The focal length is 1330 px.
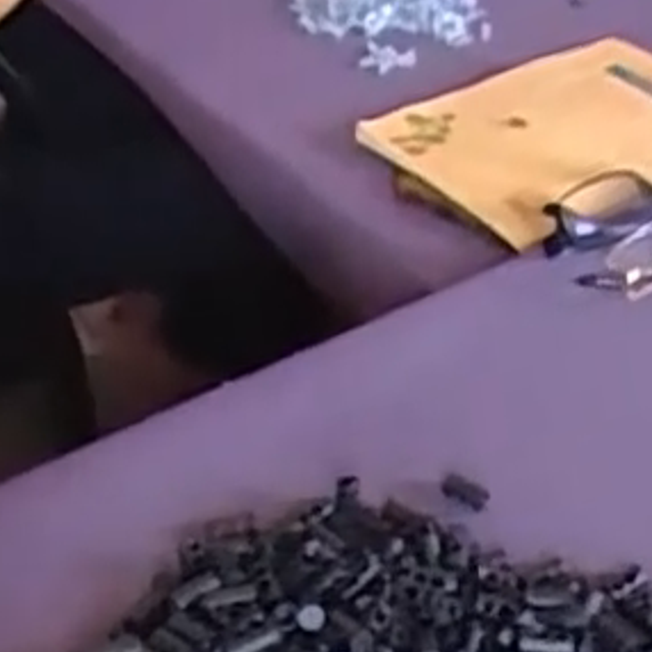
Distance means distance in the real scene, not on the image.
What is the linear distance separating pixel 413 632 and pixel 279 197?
17.19 inches

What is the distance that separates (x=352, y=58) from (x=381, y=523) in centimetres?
46.8

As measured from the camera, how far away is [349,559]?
486 millimetres

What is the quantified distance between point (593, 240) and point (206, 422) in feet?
0.730

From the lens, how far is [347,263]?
836mm

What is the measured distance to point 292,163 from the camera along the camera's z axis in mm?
808

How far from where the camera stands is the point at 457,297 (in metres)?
0.607

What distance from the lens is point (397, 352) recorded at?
581 millimetres

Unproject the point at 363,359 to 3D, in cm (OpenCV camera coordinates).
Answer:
(1.7, 1.4, 58.0)

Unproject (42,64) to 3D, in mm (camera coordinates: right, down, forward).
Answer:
(-173, -159, 836)

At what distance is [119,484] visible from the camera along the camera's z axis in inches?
20.74

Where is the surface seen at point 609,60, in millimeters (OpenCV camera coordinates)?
(183, -171, 851)

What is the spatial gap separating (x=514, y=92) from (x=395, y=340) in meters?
0.268

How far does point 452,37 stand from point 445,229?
235 mm

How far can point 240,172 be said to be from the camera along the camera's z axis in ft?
2.832

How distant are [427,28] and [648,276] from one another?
0.342m

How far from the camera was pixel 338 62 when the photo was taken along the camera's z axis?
0.892 meters

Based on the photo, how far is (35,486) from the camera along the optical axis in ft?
1.716
